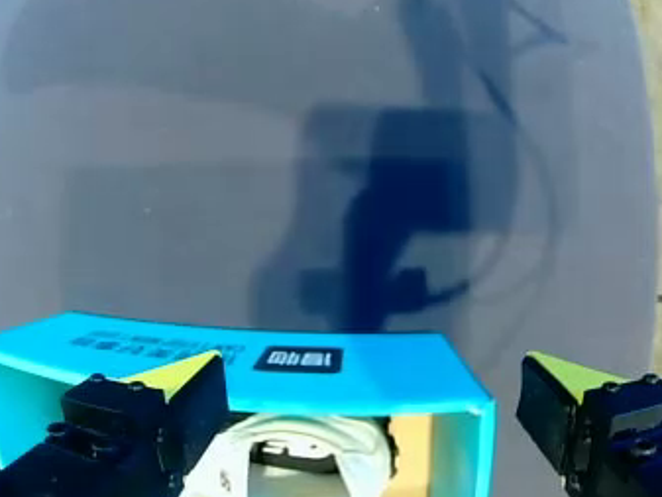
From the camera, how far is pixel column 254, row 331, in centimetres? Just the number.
34.9
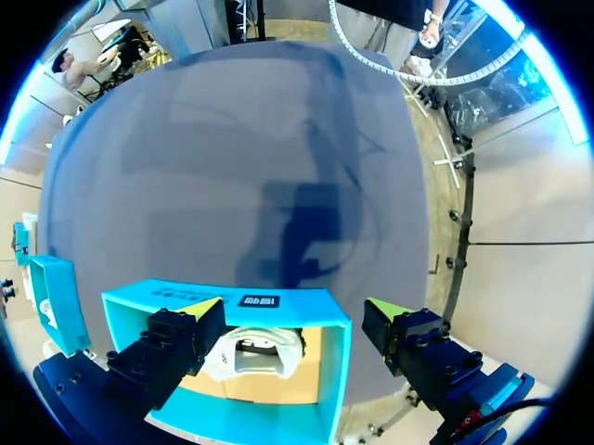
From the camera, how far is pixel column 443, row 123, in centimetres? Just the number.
124.7
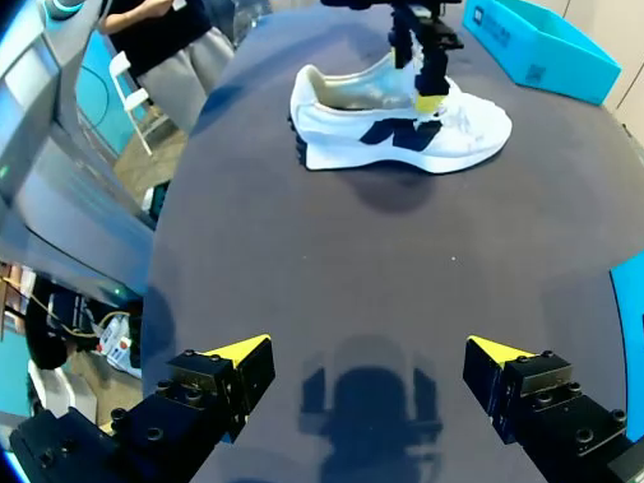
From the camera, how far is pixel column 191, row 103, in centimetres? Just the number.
89.1
